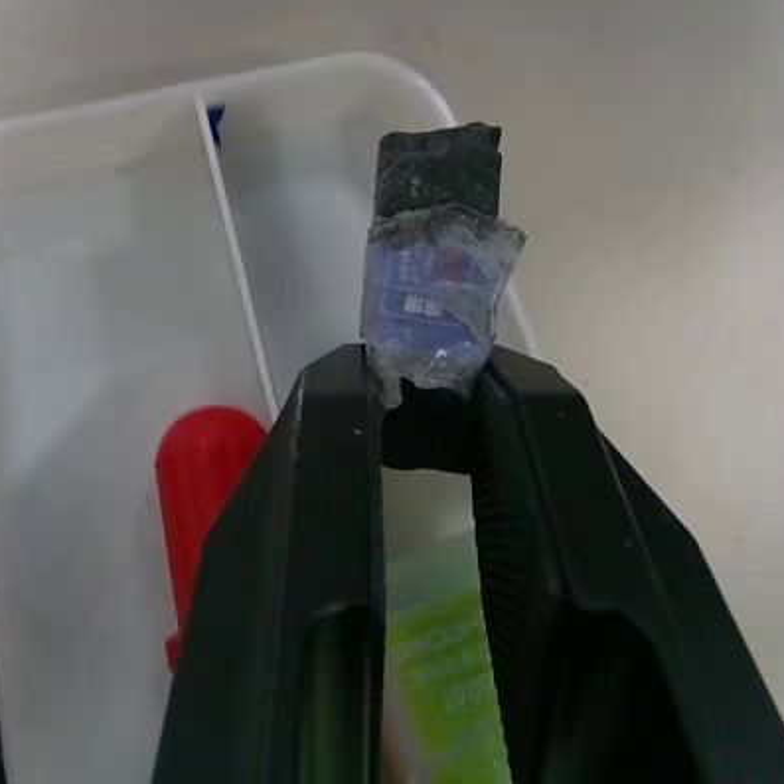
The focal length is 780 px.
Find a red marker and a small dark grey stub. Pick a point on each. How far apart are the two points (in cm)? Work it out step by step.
Red marker: pixel (202, 478), depth ≈ 10.5 cm
Small dark grey stub: pixel (433, 230), depth ≈ 9.2 cm
Offset in the image plane ≈ 4.4 cm
Depth offset = 10.5 − 9.2 = 1.3 cm
Distance = √(offset in the image plane² + depth offset²) = √(4.4² + 1.3²) = 4.6 cm
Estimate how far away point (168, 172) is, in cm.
12.5
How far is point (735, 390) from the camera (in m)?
0.122
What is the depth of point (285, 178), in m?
0.125
